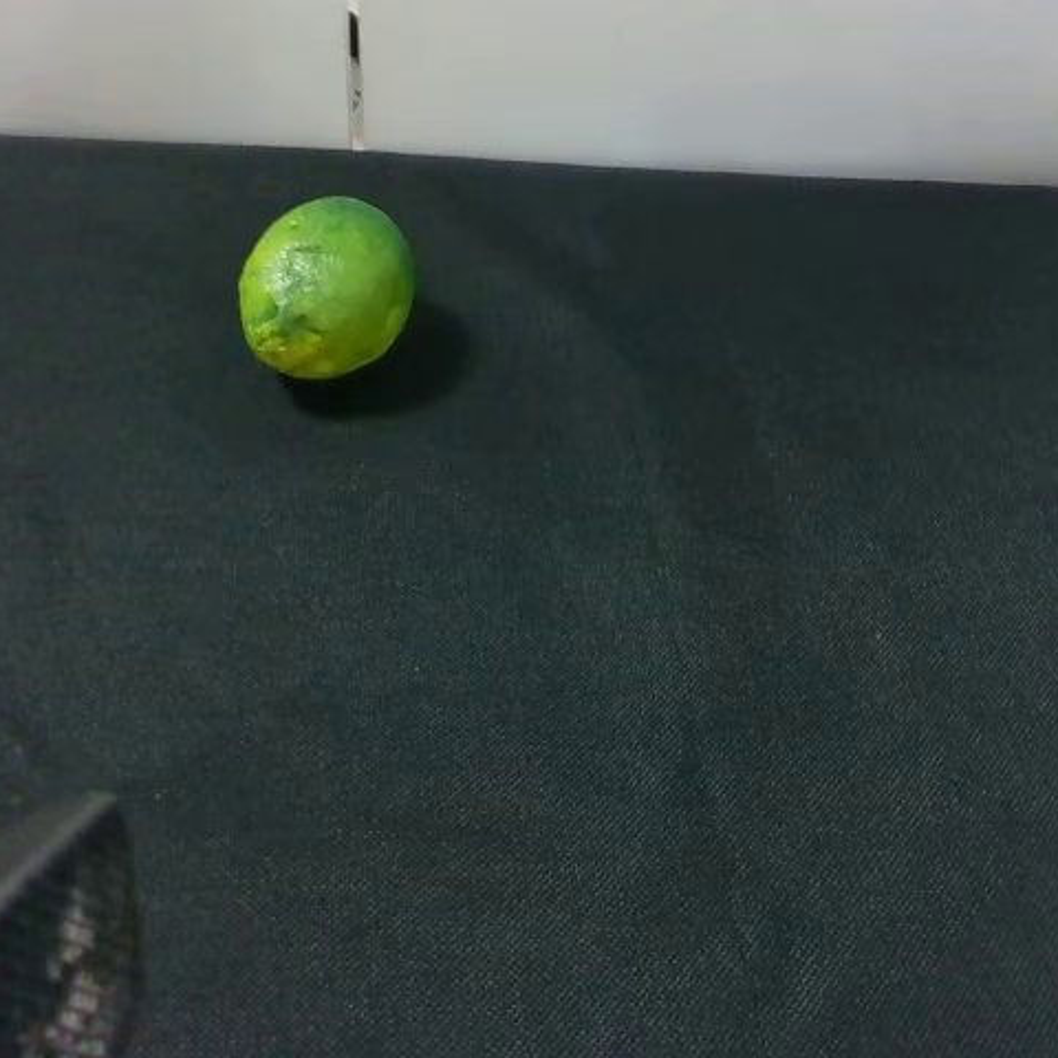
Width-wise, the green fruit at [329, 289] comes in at 6.8 centimetres.
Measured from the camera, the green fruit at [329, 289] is 51.8 centimetres away.
